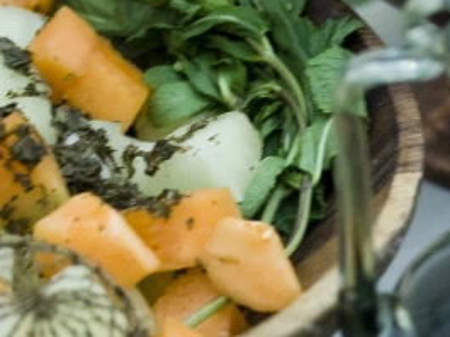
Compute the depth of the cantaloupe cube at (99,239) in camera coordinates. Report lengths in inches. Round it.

approx. 27 in

